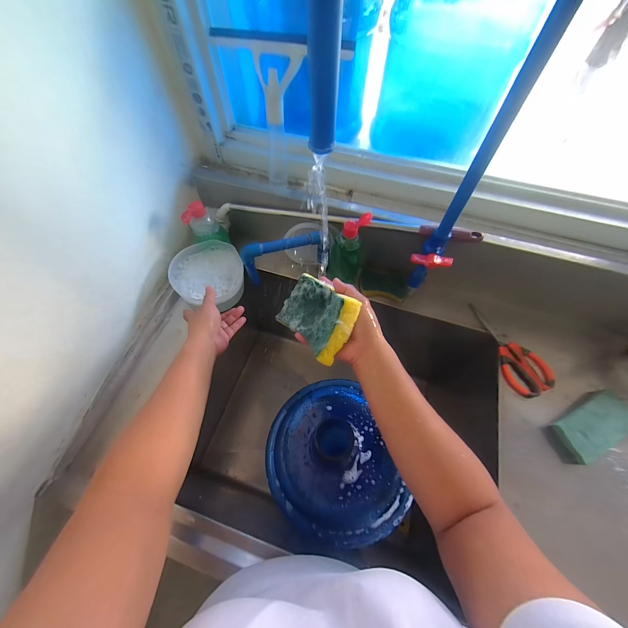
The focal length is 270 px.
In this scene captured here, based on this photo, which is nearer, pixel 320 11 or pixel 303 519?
pixel 320 11

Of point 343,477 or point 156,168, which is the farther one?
point 156,168

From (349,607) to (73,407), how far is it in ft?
1.61

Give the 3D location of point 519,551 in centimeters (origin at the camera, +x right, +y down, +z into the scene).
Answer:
(17.6, 20.3, 22.9)

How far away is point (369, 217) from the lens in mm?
479

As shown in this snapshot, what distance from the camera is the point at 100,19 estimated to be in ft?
1.17

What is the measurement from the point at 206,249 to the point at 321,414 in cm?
42.3

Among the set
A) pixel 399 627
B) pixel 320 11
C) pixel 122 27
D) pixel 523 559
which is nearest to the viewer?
pixel 320 11

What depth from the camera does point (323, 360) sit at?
1.212ft

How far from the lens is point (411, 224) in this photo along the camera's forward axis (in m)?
0.50

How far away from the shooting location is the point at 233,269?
580 millimetres

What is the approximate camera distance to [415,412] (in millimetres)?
323

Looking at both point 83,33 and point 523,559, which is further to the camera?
point 83,33

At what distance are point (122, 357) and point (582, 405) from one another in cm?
85.3

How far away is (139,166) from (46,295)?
25.8 cm

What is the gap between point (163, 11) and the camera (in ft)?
1.33

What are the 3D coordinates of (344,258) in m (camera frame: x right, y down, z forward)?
(0.063, -0.115, 0.553)

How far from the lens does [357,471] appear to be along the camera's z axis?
1.343 feet

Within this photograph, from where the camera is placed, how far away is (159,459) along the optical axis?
28.8 cm

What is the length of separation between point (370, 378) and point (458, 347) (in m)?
0.50

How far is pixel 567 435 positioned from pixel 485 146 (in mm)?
481

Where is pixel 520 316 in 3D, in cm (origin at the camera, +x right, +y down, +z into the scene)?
(44.7, 0.6, 57.9)

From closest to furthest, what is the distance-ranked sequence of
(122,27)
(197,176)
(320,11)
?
(320,11) → (122,27) → (197,176)
